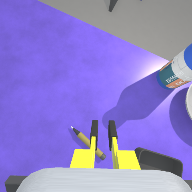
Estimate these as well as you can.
Work out how far the marker at 87,143 is from the camera's viewpoint. [centimeters] -> 29.9 cm or so.
Distance from camera to the spot at 59,8 minus distance to the spot at 82,31: what is it in centimeters? -> Just about 92.4 cm.
Estimate the distance from the camera to the spot at 177,130. [centimeters] -> I'd say 33.0 cm.
Distance of the spot at 131,40 from camera < 240 cm? -> yes
Could you estimate how far the spot at 8,31 is from the camera in centimeters? -> About 36.6 cm.
depth from camera for the spot at 102,165
[centimeters] -> Its depth is about 30.2 cm.
